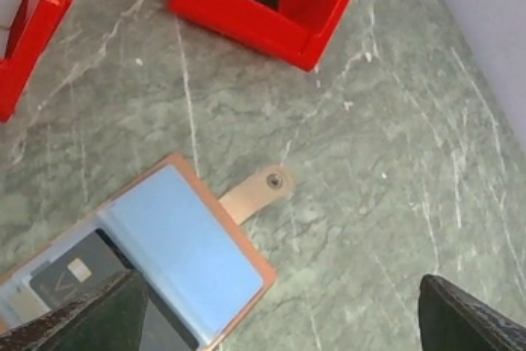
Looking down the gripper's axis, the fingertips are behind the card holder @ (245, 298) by 11.1 cm.
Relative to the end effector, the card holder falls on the left.
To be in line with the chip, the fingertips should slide 10.6 cm left.
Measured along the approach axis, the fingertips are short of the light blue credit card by 12.7 cm.
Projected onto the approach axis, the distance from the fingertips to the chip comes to 8.7 cm.
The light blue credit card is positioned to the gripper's left.
